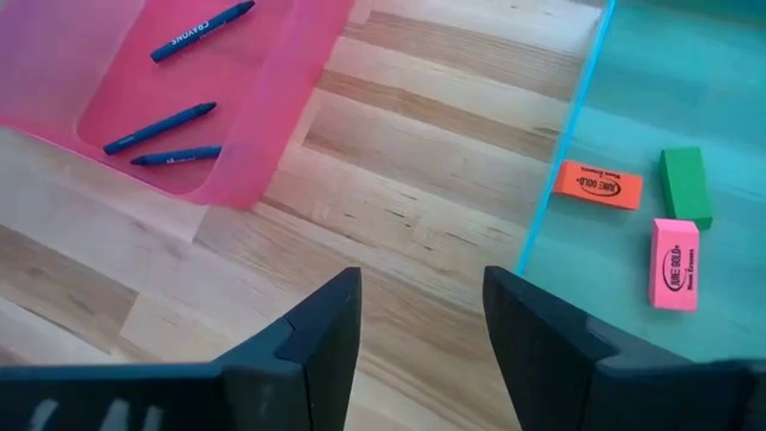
Give the pink eraser's location relative to the fingertip point as (x, y, z) in centimeters; axes follow the camera with x right, y forward, z up.

(14.5, 10.3, -1.6)

To reach the blue crayon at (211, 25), what x, y, z offset in centimeters should be added to the fingertip position? Axes are the camera's: x right, y forward, z up.

(-14.6, 18.2, 16.3)

